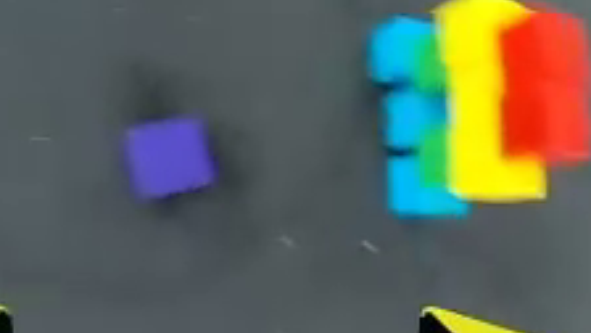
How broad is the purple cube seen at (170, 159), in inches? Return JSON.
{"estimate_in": 1.3}
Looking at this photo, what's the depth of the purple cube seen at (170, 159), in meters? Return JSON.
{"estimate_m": 0.229}
